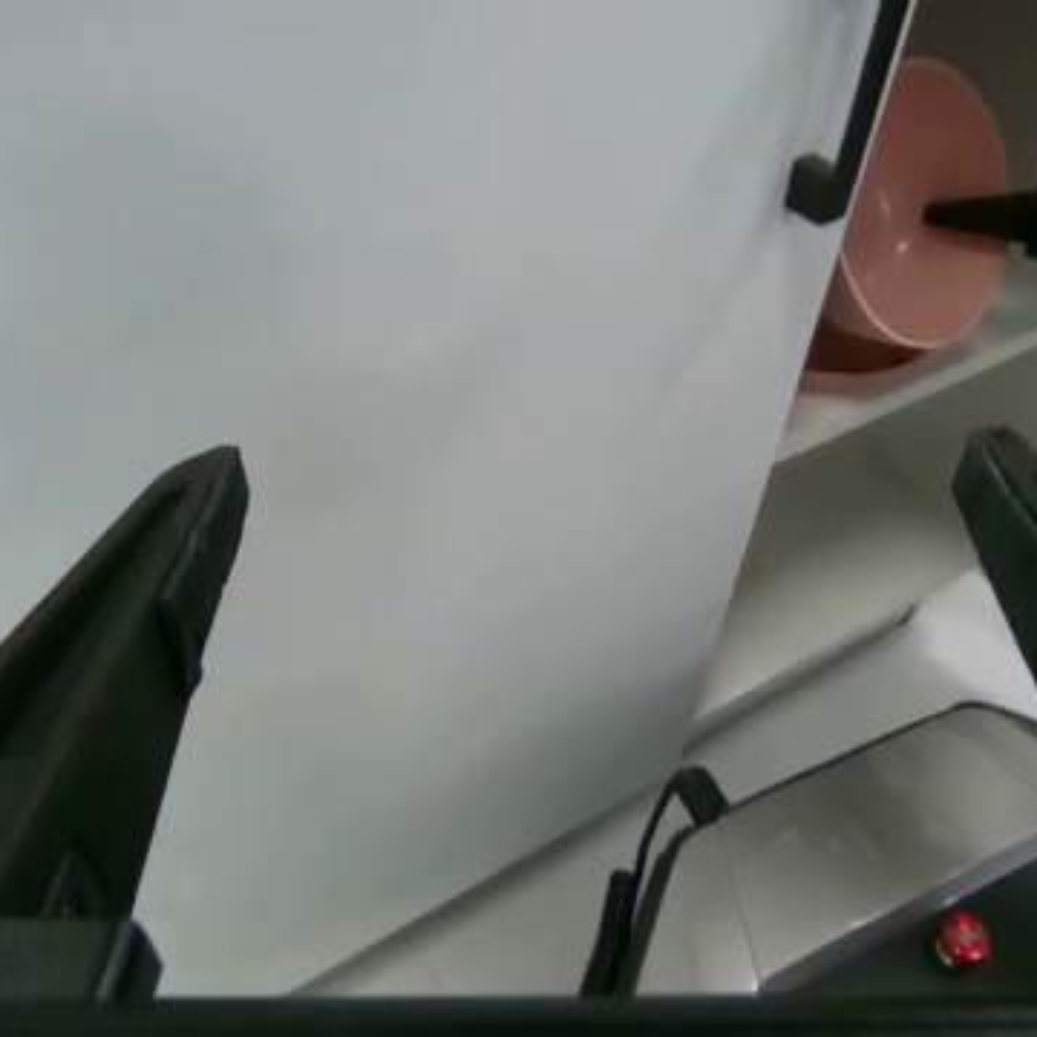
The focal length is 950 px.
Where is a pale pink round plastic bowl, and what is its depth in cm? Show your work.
Location: (920, 275)
Edge pixels: (898, 343), (970, 88)
Apparent span = sqrt((970 - 898)^2 + (343 - 88)^2) = 265 px
True span: about 14.9 cm
Distance = focal length * true span / apparent span = 950 * 14.9 / 265 = 53.4 cm
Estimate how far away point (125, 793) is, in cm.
9.2
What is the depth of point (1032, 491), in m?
0.12
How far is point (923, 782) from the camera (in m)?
0.56
